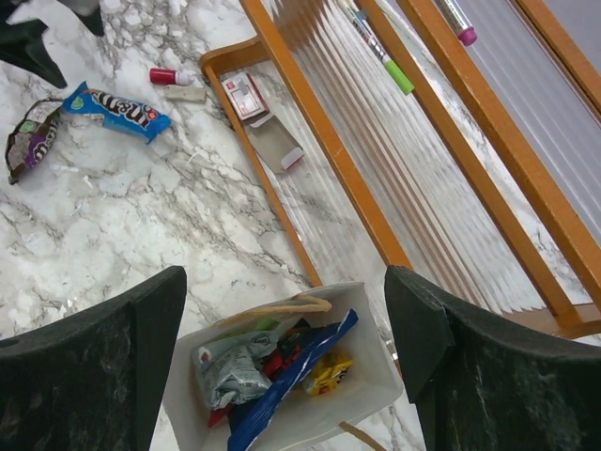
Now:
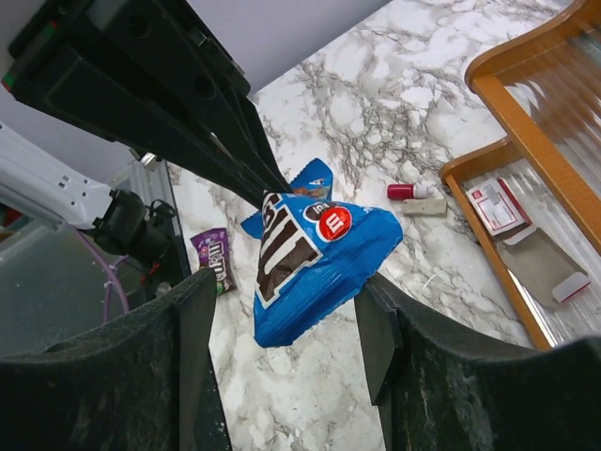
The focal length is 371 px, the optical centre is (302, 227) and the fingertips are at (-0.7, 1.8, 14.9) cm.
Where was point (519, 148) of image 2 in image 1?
[267, 51]
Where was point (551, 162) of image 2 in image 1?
[288, 66]
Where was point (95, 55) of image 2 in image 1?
out of view
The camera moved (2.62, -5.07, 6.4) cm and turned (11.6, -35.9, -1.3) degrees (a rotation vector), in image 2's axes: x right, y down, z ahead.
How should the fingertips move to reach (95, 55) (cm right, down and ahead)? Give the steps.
Match in image 1: out of view, so can't triangulate
Estimated depth ≈ 13.4 cm
Right of the camera ≈ -7.6 cm
Down from the camera ≈ -6.3 cm
Offset = (right, down, depth) - fingertips = (-7.6, -6.3, 13.4) - (-0.7, 1.8, 14.9) = (-6.9, -8.1, -1.5) cm
Between the fingers? no
